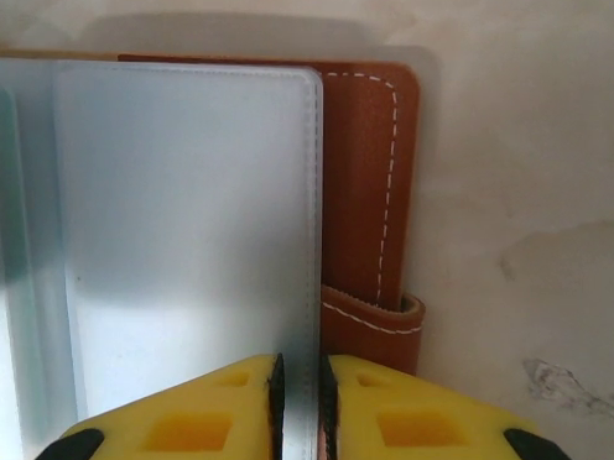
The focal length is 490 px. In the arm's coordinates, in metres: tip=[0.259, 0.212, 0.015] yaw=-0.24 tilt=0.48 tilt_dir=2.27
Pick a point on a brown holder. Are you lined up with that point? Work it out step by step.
Brown holder: pixel (370, 177)
Spot straight below the gripper: (305, 378)
Offset right in the picture ≈ 0.011 m
Offset up in the picture ≈ 0.039 m
Picture right, in the arm's axes = (cos(yaw), sin(yaw)) = (cos(-0.24), sin(-0.24)) = (0.971, -0.238)
Picture up, in the arm's axes = (-sin(yaw), cos(yaw)) = (0.238, 0.971)
Move = offset right × picture right + offset up × picture up = 0.011 × (0.971, -0.238) + 0.039 × (0.238, 0.971) = (0.020, 0.035) m
New position = tip + move = (0.259, 0.212) + (0.020, 0.035) = (0.279, 0.247) m
Distance to move = √(0.020² + 0.035²) = 0.040 m
Lined up (within 0.02 m)? 0.040 ≥ 0.02, so no
